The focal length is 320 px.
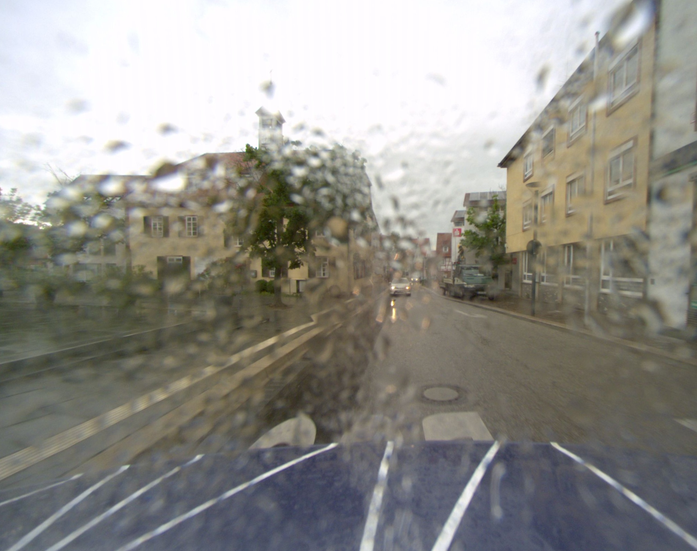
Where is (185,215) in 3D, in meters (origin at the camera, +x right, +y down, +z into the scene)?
(-11.80, -4.39, 25.41)

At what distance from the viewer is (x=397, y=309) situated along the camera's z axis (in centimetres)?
1615

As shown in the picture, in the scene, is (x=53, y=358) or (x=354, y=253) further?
(x=354, y=253)

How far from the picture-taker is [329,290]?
73.9 feet

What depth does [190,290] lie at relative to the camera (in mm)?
24971

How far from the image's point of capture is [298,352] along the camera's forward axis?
6904 mm

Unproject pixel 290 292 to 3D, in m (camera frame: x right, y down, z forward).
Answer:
(-4.04, 1.21, 23.48)

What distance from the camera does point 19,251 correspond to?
23.8 m

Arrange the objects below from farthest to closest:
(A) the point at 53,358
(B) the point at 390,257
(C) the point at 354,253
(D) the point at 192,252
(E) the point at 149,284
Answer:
1. (B) the point at 390,257
2. (D) the point at 192,252
3. (C) the point at 354,253
4. (E) the point at 149,284
5. (A) the point at 53,358

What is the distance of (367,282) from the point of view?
29632 mm

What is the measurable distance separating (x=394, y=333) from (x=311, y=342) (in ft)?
9.04

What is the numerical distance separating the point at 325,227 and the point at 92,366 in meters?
10.4

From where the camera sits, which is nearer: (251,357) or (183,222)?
(251,357)

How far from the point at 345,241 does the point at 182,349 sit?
16.5 meters

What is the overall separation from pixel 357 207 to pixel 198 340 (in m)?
7.88

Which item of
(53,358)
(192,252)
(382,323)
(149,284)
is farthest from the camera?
(192,252)

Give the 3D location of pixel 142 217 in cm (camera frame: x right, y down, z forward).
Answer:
(-1515, -429, 2614)

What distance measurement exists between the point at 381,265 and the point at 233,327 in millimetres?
69718

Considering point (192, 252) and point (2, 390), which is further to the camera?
point (192, 252)

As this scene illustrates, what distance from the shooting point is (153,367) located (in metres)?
6.08

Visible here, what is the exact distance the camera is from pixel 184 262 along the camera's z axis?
2552 centimetres

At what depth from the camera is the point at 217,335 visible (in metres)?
9.15

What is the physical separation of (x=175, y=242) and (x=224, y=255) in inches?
149
